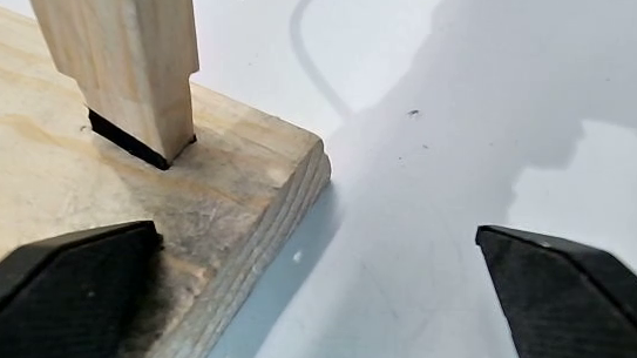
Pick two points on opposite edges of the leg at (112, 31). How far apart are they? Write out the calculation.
Actual size ≈ 3.8 cm
Edge pixels: (45, 38), (193, 23)
Apparent size = √((193 - 45)² + (38 - 23)²) = 149 px
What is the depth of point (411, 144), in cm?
14.7
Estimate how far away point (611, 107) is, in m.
0.151
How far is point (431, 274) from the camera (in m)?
0.116
